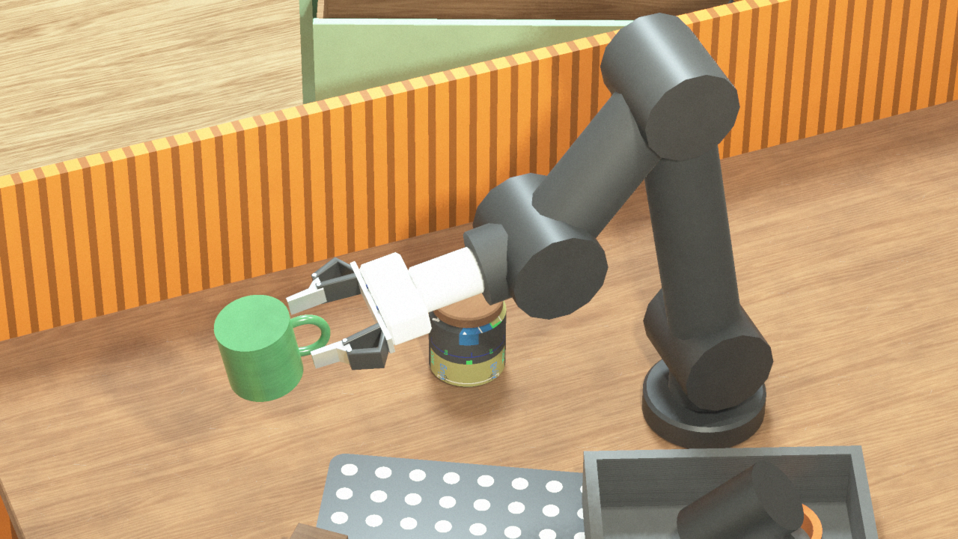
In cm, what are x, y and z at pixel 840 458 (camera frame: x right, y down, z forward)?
(38.9, 20.3, 349.4)

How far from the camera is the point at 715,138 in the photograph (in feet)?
10.884

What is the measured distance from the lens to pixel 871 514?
11.219 ft

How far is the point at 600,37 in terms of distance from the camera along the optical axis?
3.820m

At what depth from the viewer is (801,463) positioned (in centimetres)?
349.6

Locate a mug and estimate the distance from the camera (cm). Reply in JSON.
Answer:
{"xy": [263, 346], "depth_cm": 328.3}

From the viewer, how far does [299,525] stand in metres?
3.430

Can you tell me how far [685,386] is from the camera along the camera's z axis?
3.536 m

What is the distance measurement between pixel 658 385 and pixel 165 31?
2093mm

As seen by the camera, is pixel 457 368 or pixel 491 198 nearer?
pixel 491 198

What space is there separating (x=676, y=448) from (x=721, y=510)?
0.873 feet

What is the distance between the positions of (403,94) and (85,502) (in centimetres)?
60.5

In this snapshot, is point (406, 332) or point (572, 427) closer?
point (406, 332)

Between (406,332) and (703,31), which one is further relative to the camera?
(703,31)

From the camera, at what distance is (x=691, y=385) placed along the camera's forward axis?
3.533 m

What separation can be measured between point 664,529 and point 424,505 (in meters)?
0.262

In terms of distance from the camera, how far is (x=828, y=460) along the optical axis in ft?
11.469

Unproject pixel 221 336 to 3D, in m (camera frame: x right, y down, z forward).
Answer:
(-0.262, 0.068, 3.302)
